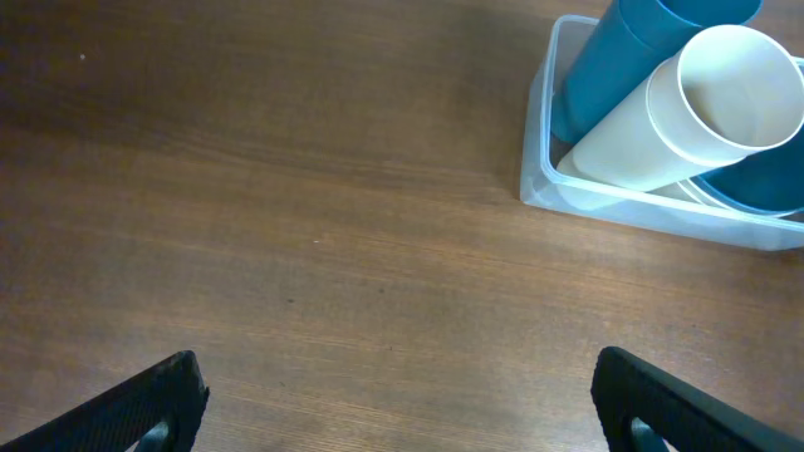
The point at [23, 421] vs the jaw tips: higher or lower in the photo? lower
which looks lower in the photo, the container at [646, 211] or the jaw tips the jaw tips
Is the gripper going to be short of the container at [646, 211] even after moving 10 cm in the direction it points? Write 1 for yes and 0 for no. 1
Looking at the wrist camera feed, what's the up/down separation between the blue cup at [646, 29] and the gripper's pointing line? up 7 cm
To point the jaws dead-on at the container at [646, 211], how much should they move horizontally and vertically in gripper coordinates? right 24 cm, down 9 cm
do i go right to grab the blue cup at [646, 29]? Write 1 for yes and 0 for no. 1
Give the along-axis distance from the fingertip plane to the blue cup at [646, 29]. about 26 cm
